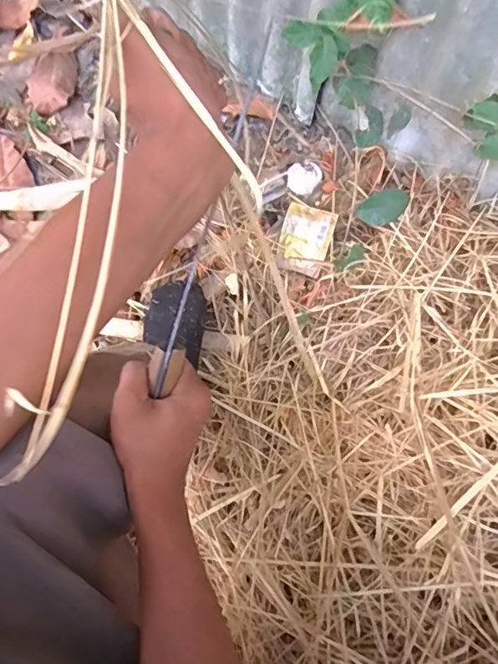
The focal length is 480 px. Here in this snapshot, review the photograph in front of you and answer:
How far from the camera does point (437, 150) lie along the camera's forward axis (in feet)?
2.578

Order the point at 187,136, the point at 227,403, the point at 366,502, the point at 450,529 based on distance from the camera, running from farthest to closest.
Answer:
the point at 227,403 > the point at 366,502 > the point at 450,529 > the point at 187,136

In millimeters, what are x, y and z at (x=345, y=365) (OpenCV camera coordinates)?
(150, 51, 754)

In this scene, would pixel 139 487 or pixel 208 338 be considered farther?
pixel 208 338

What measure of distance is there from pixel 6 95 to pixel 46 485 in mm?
868

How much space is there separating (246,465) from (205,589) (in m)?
0.334

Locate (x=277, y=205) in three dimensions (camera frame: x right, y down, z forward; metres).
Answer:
(0.050, -0.218, 0.832)

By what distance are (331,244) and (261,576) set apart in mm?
497

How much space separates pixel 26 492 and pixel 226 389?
420 millimetres

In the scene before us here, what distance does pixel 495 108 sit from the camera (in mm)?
591

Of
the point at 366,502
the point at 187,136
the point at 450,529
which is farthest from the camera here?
the point at 366,502

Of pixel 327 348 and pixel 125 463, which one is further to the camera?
pixel 327 348

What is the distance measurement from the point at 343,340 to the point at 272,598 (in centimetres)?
37.3

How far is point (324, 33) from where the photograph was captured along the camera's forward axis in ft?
2.063

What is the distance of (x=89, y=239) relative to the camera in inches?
9.46

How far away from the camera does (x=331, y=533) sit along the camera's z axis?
596 mm

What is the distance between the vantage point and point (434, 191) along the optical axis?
779 millimetres

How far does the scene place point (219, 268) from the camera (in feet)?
2.585

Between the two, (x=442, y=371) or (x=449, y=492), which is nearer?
(x=449, y=492)

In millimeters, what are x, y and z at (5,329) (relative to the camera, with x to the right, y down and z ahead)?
(-120, -1, 238)

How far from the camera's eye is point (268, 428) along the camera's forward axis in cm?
67.2

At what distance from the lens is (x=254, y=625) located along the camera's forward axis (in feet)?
1.813

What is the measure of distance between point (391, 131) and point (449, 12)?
16.4cm
